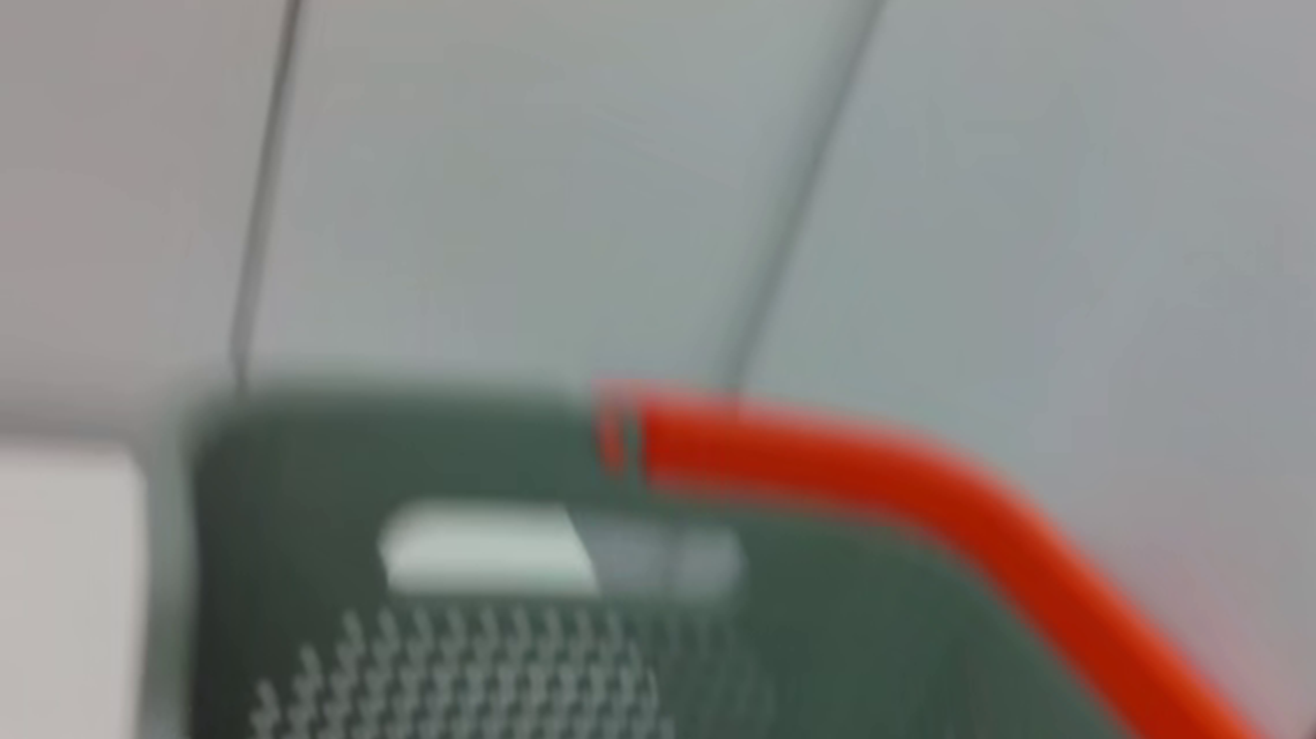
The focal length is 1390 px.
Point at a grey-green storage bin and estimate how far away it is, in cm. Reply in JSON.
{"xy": [823, 650], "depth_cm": 45.9}
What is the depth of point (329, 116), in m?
0.575
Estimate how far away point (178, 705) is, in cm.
27.5
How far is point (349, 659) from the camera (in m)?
0.394
